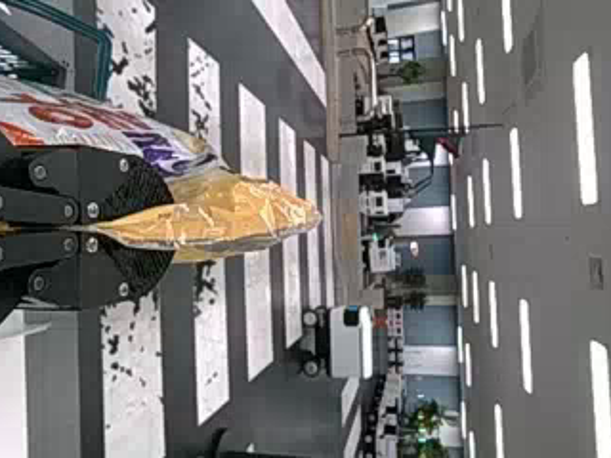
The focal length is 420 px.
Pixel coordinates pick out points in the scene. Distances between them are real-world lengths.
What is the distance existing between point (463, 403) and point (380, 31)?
11.52m

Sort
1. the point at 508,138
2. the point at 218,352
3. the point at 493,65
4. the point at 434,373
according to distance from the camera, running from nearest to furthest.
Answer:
1. the point at 218,352
2. the point at 508,138
3. the point at 493,65
4. the point at 434,373

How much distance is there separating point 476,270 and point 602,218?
6.76m

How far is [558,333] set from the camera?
4383 mm

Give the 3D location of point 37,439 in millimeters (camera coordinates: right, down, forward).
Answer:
(-889, 700, 1358)

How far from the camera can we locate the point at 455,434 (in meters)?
11.74

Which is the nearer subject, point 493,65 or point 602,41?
point 602,41

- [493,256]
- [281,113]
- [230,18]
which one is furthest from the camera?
[493,256]

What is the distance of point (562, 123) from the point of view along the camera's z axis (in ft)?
13.30

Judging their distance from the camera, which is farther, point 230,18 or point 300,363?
point 300,363

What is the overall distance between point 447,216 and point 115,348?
1264.9 cm

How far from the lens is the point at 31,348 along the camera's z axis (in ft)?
4.45

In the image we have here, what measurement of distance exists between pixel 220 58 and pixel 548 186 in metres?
3.74

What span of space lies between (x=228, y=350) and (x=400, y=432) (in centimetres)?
805.2

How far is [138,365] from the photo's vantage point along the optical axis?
1867 mm

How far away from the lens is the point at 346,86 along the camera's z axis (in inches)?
278.62

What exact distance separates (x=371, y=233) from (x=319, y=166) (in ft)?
12.60

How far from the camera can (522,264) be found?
576.2cm

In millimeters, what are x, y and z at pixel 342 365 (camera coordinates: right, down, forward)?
(390, 1437, 4358)

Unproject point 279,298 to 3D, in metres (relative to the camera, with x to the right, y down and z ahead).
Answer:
(-0.239, 0.644, 3.834)

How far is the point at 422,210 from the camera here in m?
13.45

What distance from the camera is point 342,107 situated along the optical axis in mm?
6922

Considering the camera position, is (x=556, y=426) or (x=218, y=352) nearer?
(x=218, y=352)
